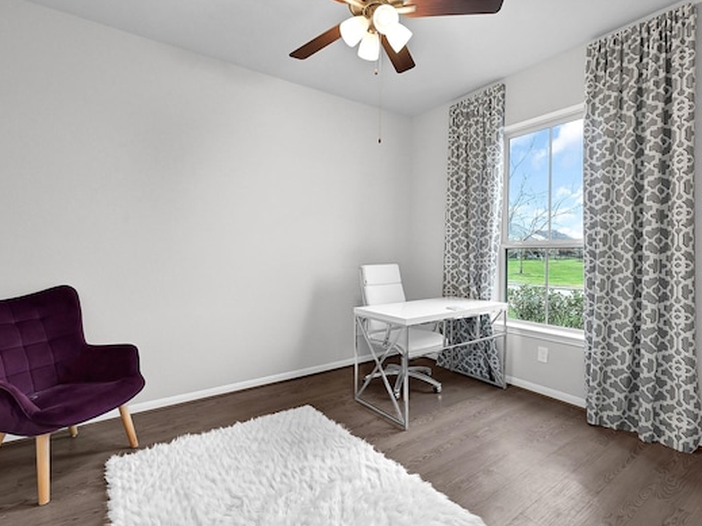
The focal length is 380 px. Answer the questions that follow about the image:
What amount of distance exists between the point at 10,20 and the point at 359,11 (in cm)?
216

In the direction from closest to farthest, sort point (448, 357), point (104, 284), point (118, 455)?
point (118, 455) → point (104, 284) → point (448, 357)

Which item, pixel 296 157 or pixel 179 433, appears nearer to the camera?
pixel 179 433

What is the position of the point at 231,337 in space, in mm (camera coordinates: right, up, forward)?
(-991, -620, 3182)

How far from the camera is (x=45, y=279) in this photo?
8.07 feet

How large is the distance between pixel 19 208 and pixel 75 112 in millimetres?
713

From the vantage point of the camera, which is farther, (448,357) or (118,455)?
(448,357)

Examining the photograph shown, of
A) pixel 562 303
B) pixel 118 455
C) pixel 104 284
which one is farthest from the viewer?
pixel 562 303

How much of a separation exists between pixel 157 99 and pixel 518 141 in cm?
304

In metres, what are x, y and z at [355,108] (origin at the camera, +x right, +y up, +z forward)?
(0.04, 1.57, 3.86)

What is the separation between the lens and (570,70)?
2892 mm

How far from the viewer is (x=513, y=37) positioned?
106 inches

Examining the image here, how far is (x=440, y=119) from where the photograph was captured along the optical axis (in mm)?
3993

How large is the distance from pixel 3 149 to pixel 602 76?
3.92m

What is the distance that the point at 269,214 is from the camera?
335 centimetres

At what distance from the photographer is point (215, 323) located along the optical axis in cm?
310

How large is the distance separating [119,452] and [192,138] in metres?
2.20

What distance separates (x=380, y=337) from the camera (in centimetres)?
328

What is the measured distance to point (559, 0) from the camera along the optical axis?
2313mm

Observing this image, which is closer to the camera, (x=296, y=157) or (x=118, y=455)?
(x=118, y=455)

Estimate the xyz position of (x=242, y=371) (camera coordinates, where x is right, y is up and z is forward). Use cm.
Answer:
(-92, -92, 325)

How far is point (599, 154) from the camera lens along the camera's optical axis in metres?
2.65

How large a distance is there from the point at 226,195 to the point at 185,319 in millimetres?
1041
